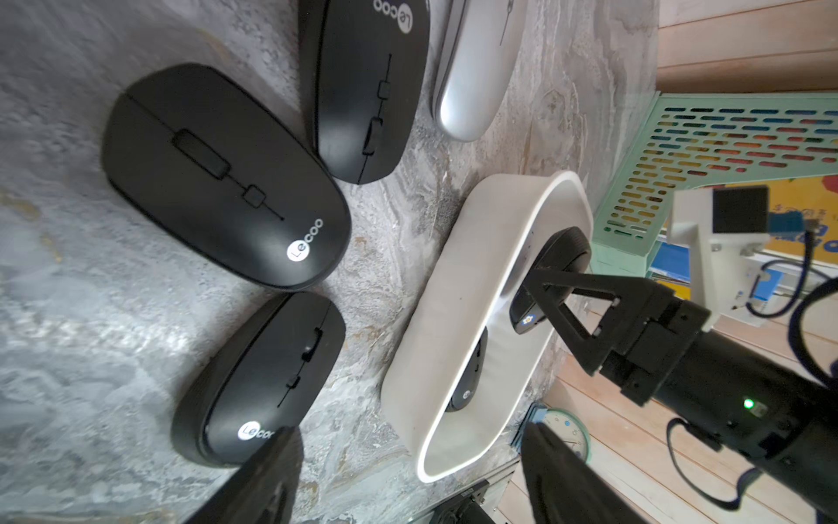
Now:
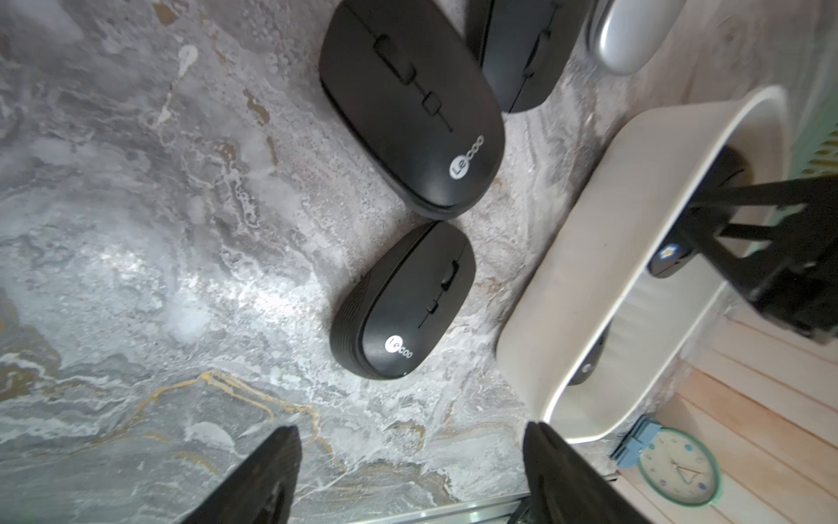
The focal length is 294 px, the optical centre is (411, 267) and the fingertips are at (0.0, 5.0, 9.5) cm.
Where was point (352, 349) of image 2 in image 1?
[197, 446]
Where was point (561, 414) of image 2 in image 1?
[445, 445]
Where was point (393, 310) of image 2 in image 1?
[244, 395]
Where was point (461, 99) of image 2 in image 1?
[289, 188]
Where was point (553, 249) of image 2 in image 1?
[424, 296]
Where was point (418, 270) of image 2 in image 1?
[271, 349]
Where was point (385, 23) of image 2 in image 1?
[183, 117]
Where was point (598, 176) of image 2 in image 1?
[455, 231]
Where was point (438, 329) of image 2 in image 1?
[309, 394]
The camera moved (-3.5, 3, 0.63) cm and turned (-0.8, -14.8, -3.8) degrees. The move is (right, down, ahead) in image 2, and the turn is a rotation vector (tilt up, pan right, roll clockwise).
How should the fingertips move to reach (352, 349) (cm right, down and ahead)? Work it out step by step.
Same point in image 1: (197, 446)
Lens distortion: small
With the camera's turn undone = (197, 446) rotated by (0.8, 14.8, 3.8) degrees = (289, 407)
Disparity in x = 289 - 352 = -63 px
Pixels from centre = 289 - 411 = -122 px
Depth = (focal length * move right - pixels from centre * move ahead) / disparity = (294 * (-3.5) - (-122) * 0.63) / (-63) = (-1029 - (-76.86)) / (-63) = -952.14 / (-63) = 15.1 cm
Right of the camera: about -3.0 cm
Down from the camera: about 3.9 cm
Offset = (right, down, depth) - fingertips = (-3.0, 3.9, 15.1) - (0.0, 5.0, 9.5) = (-3.0, -1.1, 5.6) cm
Between the fingers? no
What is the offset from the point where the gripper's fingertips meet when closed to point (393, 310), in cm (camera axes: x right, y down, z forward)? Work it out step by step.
Same point in image 1: (244, 395)
Lens distortion: small
With the camera's turn undone = (244, 395) rotated by (0.8, 14.8, 3.8) degrees = (327, 369)
Disparity in x = 327 - 393 = -66 px
Pixels from centre = 327 - 411 = -84 px
Depth = (focal length * move right - pixels from centre * move ahead) / disparity = (294 * (-3.5) - (-84) * 0.63) / (-66) = (-1029 - (-52.92)) / (-66) = -976.08 / (-66) = 14.8 cm
Right of the camera: about -0.9 cm
Down from the camera: about 2.0 cm
Offset = (right, down, depth) - fingertips = (-0.9, 2.0, 14.8) - (0.0, 5.0, 9.5) = (-0.9, -3.0, 5.3) cm
Between the fingers? no
